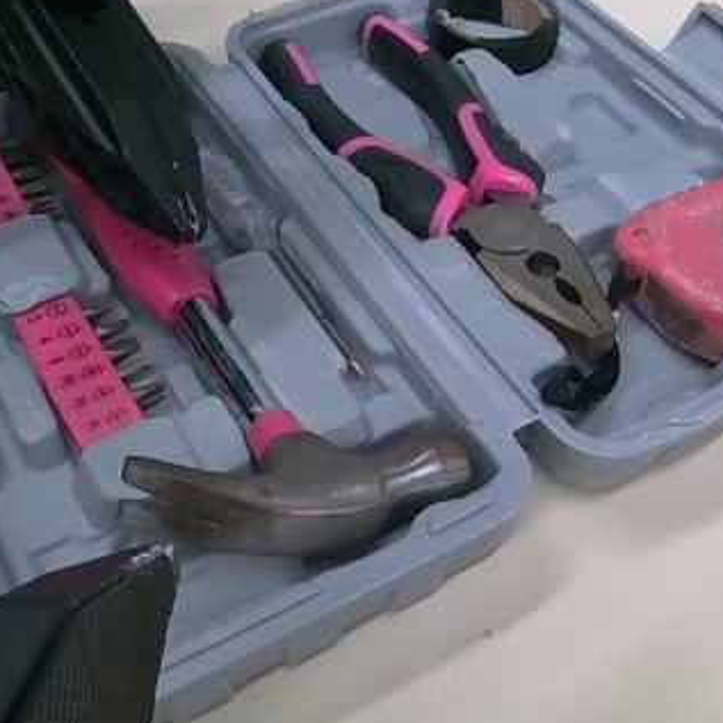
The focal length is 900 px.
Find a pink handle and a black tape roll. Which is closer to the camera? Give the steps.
Pink handle: at (167, 272), depth ≈ 22.6 cm
Black tape roll: at (475, 3), depth ≈ 31.5 cm
Comparison: 22.6 < 31.5
Closer to the camera: pink handle
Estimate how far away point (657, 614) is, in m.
0.20
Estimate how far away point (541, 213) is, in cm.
25.5
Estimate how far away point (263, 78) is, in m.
0.28
